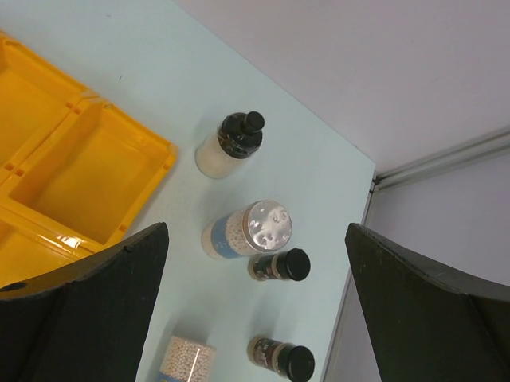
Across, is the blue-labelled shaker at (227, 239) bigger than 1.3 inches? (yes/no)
Yes.
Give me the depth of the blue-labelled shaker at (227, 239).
Maybe 14.8 inches.
